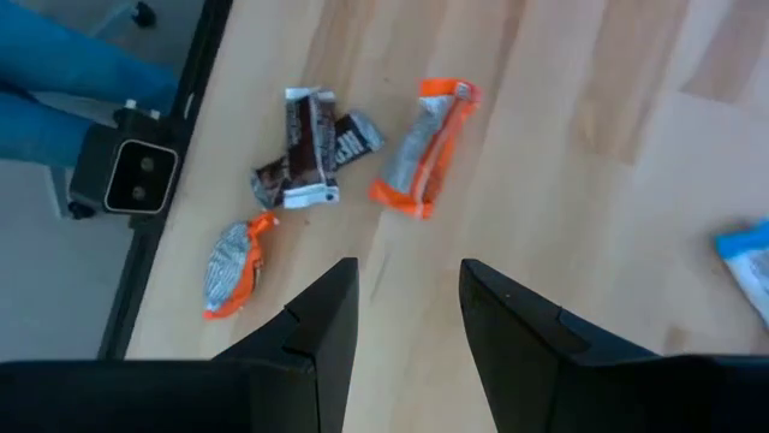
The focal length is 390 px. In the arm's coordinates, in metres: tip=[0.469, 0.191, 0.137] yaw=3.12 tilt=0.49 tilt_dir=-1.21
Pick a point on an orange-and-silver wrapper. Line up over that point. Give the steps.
Orange-and-silver wrapper: at (406, 185)
Going straight down, the gripper lands at: (442, 265)
Error right in the picture ≈ -0.020 m
Error up in the picture ≈ 0.046 m
Picture right, in the arm's axes = (cos(yaw), sin(yaw)) = (cos(3.12), sin(3.12)) = (-1.000, 0.022)
Picture up, in the arm's axes = (-sin(yaw), cos(yaw)) = (-0.022, -1.000)
Move = error right × picture right + error up × picture up = -0.020 × (-1.000, 0.022) + 0.046 × (-0.022, -1.000) = (0.019, -0.046) m
Goal = tip + move = (0.469, 0.191) + (0.019, -0.046) = (0.488, 0.145) m
Distance to move = √(0.019² + (-0.046)²) = 0.050 m
Lined up to begin with (within 0.02 m)? 0.050 ≥ 0.02, so no
